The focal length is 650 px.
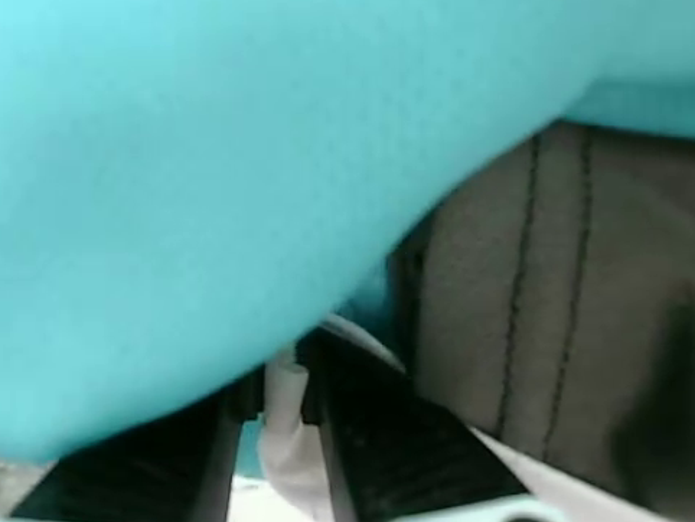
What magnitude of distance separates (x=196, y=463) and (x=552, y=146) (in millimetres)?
70

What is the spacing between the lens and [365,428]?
0.10m

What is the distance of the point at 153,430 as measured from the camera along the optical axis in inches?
3.73

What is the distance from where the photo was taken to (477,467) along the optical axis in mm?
88

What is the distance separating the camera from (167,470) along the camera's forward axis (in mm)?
87

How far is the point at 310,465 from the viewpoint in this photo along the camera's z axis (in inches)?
5.13

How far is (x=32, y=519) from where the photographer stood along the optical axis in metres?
0.08

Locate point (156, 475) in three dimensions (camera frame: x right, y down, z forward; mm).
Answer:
(-25, 28, 86)

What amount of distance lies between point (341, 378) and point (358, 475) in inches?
0.89

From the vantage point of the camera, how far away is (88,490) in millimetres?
83

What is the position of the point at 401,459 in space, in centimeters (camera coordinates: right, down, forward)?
(0.7, 2.6, 9.0)

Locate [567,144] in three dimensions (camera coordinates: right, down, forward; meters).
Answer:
(0.034, -0.018, 0.102)

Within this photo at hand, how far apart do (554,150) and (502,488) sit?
0.05m

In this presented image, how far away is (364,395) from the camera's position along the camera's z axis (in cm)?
10.4

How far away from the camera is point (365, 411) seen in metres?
0.10
